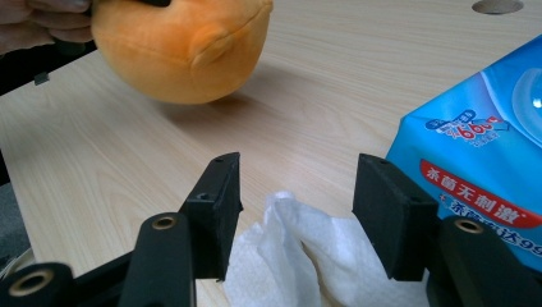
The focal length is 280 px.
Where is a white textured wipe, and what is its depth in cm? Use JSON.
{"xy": [341, 246], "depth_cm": 14.5}
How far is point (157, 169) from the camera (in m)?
0.253
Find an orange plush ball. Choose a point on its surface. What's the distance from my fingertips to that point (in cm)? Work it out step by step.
Where the fingertips would meet: pixel (292, 169), depth ≈ 11.2 cm
Orange plush ball: pixel (182, 49), depth ≈ 20.0 cm
Forward = object depth - fingertip depth = 20.0 - 11.2 = 8.8 cm
Right of the fingertips ≈ -7.3 cm
Down from the fingertips ≈ -8.2 cm
Distance = sqrt(forward^2 + right^2 + down^2) = sqrt(8.8^2 + (-7.3)^2 + (-8.2)^2) = 14.1 cm
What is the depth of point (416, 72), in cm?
27.3
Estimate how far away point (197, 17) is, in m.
0.196
